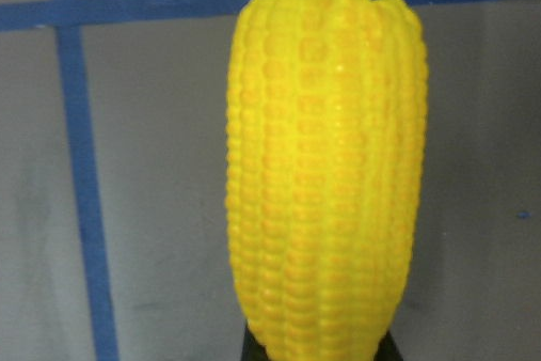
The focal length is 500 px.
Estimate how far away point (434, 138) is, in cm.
20.0
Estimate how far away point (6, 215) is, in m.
0.206
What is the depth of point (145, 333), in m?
0.214
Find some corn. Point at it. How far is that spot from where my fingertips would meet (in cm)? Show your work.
Where the fingertips would meet: at (314, 345), depth ≈ 16.0 cm
Corn: at (329, 68), depth ≈ 11.6 cm
Ahead = object depth - fingertip depth = 11.6 - 16.0 = -4.4 cm
Right of the fingertips ≈ 0.0 cm
Down from the fingertips ≈ -8.1 cm
Distance = √(ahead² + right² + down²) = √((-4.4)² + 0.0² + (-8.1)²) = 9.2 cm
